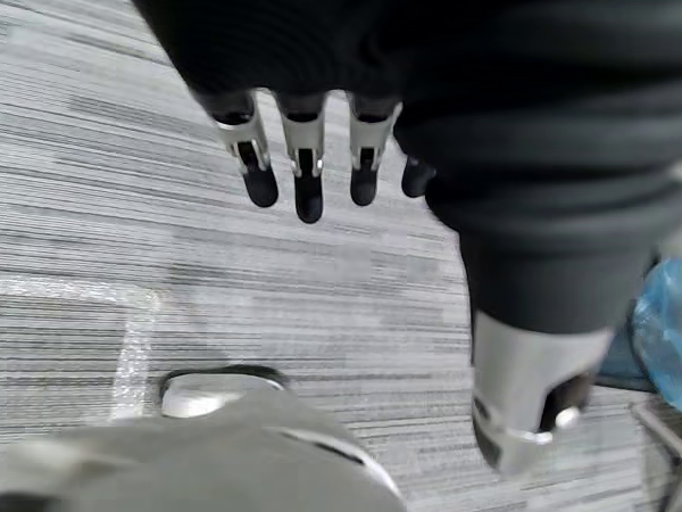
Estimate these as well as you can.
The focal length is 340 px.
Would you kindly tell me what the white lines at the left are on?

The white lines are on the grey streaked floor.

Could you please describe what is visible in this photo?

A robotic hand with black and silver fingers reaches in from the top of the view, above a grey streaked floor. A blurred, smooth grey shape fills part of the bottom, and white lines mark the floor at the left. Something blue and shiny, like a plastic bag, is partly visible at the right edge.

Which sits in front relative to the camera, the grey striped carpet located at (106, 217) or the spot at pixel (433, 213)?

the spot at pixel (433, 213)

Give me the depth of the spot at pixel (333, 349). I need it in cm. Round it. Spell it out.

sixty-two centimetres

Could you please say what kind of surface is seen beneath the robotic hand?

It is a floor with a grey, streaky pattern that looks like carpet.

